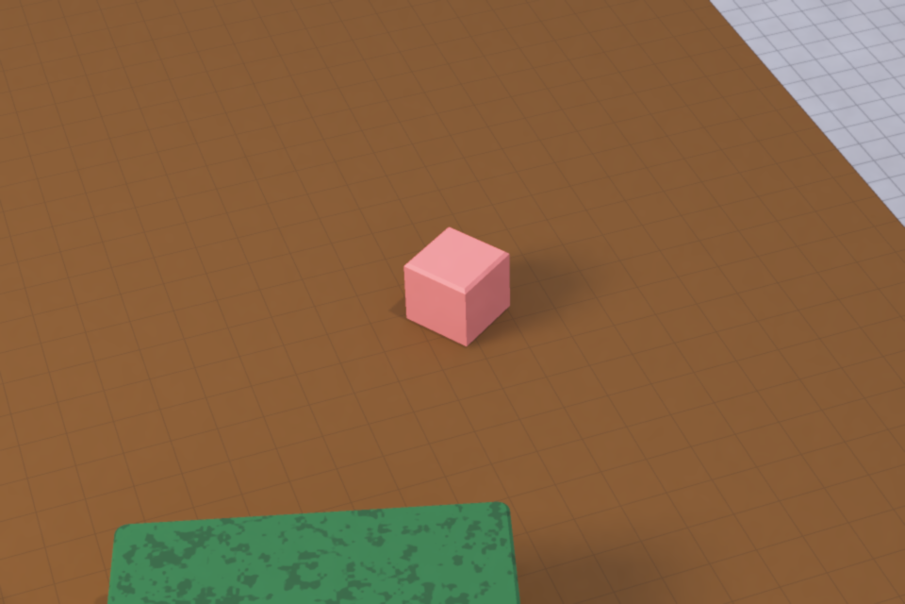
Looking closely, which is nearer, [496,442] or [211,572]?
[211,572]

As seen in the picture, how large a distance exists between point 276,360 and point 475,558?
0.135 metres

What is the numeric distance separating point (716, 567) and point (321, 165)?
22.7 cm

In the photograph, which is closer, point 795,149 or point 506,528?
point 506,528

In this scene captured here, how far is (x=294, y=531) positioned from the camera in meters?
0.504

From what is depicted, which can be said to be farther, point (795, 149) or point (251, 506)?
point (795, 149)

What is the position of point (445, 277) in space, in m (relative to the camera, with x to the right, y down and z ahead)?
(-0.002, -0.008, 0.597)

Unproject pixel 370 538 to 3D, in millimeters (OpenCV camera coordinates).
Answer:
(-22, 62, 502)

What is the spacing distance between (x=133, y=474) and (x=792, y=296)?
0.220m

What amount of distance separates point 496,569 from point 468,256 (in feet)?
0.458

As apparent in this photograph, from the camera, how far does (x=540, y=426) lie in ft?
1.904

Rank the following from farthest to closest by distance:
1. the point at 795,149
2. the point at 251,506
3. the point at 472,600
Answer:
the point at 795,149 → the point at 251,506 → the point at 472,600

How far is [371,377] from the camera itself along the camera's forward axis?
23.56 inches

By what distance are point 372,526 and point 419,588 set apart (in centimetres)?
2.5

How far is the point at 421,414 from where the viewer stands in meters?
0.585

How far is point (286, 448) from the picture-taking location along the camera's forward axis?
57.6 cm

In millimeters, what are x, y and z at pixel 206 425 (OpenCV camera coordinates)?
(-75, 38, 584)

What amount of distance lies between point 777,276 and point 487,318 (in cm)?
9.9

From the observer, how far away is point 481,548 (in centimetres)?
49.8

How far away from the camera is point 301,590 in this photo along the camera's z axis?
0.489 m

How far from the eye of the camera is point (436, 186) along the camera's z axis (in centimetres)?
67.1

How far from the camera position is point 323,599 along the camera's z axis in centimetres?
48.7

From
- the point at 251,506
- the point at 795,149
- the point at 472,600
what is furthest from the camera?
the point at 795,149
